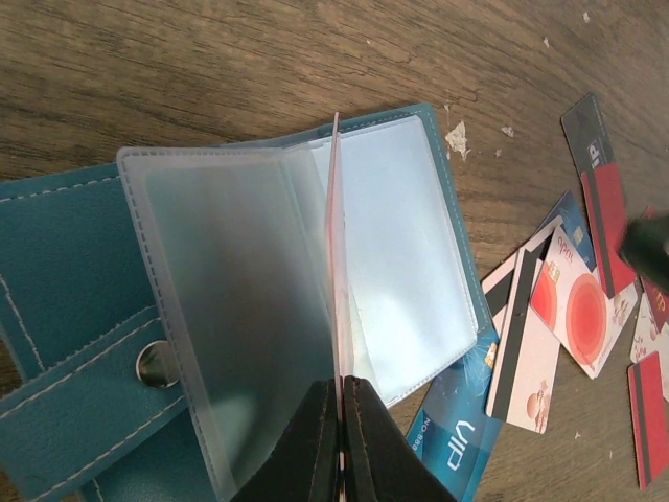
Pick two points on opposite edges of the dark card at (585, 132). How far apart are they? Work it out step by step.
Physical span ~ 4.3 cm
Edge pixels: (577, 104), (596, 166)
Span in pixels = sqrt((596 - 577)**2 + (166 - 104)**2) = 65 px
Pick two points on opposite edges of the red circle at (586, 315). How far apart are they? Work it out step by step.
Physical span ~ 5.4 cm
Edge pixels: (586, 274), (586, 364)
Span in pixels = 364 - 274 = 90 px
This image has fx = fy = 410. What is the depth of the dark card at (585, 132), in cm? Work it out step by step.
Distance = focal length * physical span / span in pixels = 410 * 4.3 / 65 = 27.1 cm
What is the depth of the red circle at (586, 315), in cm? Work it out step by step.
Distance = focal length * physical span / span in pixels = 410 * 5.4 / 90 = 24.6 cm
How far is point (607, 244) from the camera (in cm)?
26.9
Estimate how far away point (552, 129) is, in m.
0.239
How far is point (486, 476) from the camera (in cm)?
18.9
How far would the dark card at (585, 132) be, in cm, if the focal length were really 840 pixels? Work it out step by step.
Distance = focal length * physical span / span in pixels = 840 * 4.3 / 65 = 55.6 cm
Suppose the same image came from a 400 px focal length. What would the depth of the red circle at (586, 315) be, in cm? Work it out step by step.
Distance = focal length * physical span / span in pixels = 400 * 5.4 / 90 = 24.0 cm
